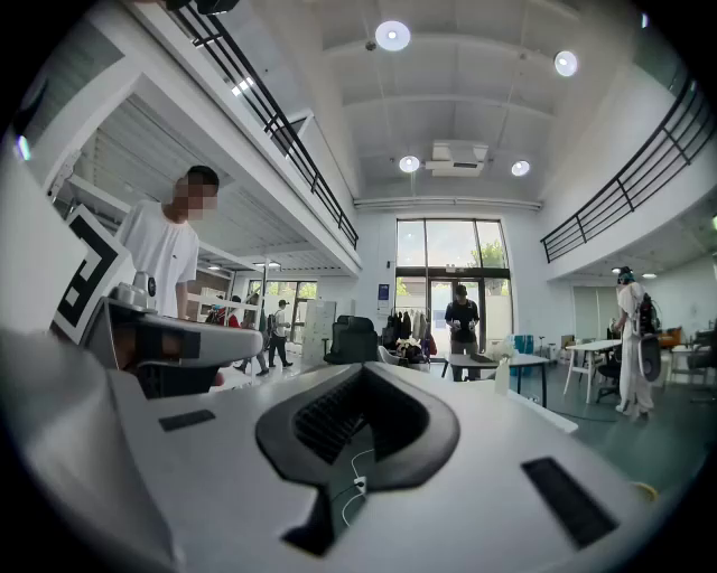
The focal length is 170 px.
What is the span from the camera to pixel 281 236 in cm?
324.5

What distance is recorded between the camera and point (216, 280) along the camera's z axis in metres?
5.059

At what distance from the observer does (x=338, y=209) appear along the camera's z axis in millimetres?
3887

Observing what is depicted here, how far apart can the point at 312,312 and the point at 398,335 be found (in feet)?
8.002

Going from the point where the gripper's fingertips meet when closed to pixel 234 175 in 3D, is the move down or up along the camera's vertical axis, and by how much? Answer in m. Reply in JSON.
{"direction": "up", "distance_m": 1.202}

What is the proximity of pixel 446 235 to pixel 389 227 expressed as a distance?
5.934 feet

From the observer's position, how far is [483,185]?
13.834 feet

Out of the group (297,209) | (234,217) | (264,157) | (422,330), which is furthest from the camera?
(422,330)

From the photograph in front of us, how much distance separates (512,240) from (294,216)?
5672mm

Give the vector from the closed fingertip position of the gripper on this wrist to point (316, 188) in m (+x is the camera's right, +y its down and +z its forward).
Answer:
(-0.899, -1.970, 2.962)

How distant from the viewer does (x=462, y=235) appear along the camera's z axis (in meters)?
4.698

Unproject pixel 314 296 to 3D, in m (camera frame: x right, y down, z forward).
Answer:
(-1.562, 0.390, 5.437)

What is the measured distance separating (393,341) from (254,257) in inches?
167.52

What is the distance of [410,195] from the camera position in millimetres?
4895

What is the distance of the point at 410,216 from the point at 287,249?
3916 mm

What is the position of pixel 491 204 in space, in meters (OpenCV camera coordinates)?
(3.959, -2.452, 4.160)

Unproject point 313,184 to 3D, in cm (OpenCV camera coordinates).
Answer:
(-86.0, -177.2, 268.1)

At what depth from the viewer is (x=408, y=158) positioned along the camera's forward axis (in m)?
3.540

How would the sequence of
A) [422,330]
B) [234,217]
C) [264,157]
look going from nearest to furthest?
1. [264,157]
2. [234,217]
3. [422,330]

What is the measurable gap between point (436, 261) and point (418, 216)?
1.599m

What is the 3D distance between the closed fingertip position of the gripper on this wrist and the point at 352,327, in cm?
165.5

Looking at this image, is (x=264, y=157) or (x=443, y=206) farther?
(x=443, y=206)

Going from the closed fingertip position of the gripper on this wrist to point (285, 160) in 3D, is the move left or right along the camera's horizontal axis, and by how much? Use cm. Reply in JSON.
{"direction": "left", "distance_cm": 91.3}

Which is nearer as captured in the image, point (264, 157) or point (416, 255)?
point (264, 157)

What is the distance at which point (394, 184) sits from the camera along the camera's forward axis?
5.160 m

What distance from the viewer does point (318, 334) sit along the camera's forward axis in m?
4.432

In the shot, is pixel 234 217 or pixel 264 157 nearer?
pixel 264 157
